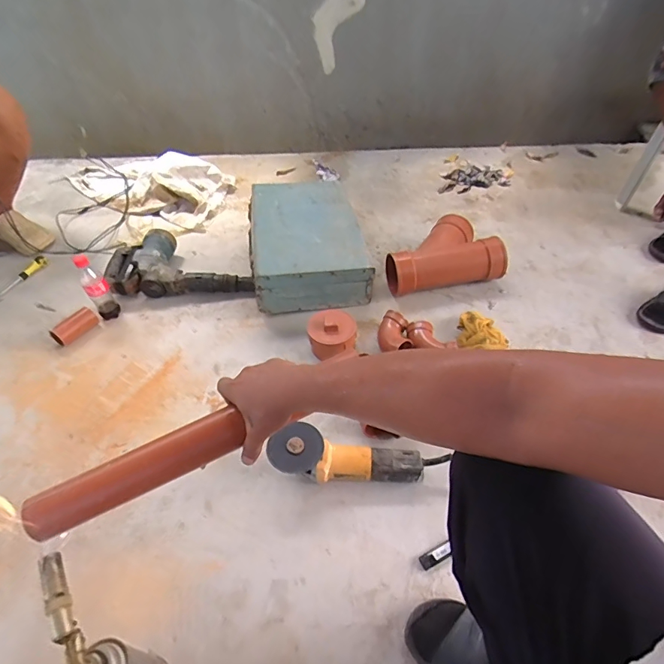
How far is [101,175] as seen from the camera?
65.48 inches

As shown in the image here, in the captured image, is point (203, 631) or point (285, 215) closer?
point (203, 631)

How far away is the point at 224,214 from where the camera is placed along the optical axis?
143.6 centimetres

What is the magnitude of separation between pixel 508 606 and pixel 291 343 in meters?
0.762

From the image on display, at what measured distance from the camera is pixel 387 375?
0.394 meters

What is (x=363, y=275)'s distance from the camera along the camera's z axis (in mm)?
1023

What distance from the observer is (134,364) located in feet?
3.286

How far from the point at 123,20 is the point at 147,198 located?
2.565ft

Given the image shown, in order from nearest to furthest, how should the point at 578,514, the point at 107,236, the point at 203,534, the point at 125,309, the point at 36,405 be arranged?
the point at 578,514, the point at 203,534, the point at 36,405, the point at 125,309, the point at 107,236

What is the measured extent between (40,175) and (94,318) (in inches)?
40.67

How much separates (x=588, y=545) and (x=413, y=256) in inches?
31.51

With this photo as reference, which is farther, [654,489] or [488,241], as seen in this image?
[488,241]

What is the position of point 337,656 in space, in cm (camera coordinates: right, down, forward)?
(0.8, 46.4, 60.8)

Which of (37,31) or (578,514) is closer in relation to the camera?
(578,514)

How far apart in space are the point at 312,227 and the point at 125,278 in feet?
1.738

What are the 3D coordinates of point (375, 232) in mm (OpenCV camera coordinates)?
(131, -302, 1289)

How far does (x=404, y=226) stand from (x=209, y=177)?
733mm

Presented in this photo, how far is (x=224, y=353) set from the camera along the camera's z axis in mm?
1021

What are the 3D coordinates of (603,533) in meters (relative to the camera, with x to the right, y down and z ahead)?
(0.205, 0.153, 0.322)

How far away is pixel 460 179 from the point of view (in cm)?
139.9

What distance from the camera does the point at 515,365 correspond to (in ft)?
1.071

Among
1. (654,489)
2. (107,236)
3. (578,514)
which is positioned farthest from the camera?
(107,236)

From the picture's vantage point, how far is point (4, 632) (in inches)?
25.55
